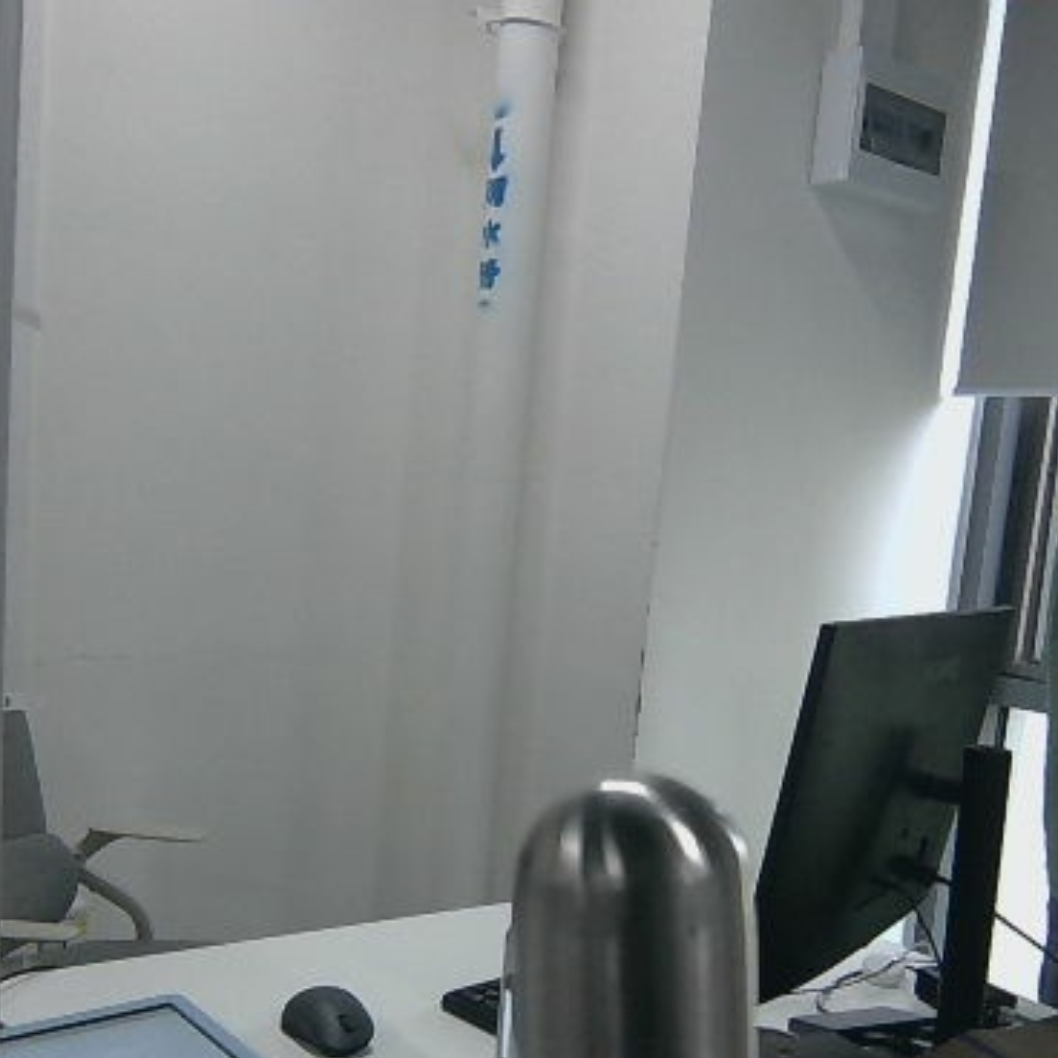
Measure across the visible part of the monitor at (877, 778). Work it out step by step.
Actual size: about 31.0 cm
Edges: (832, 963), (918, 617)
Size in pixels = sqrt((918 - 832)^2 + (963 - 617)^2) = 357 px
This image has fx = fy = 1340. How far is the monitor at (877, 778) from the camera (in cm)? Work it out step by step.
Depth = focal length * actual size / size in pixels = 1340 * 31.0 / 357 = 116.4 cm
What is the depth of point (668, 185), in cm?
231.5
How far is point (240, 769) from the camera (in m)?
2.778
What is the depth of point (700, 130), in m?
2.272
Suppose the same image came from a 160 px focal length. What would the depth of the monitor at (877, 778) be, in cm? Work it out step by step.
Depth = focal length * actual size / size in pixels = 160 * 31.0 / 357 = 13.9 cm
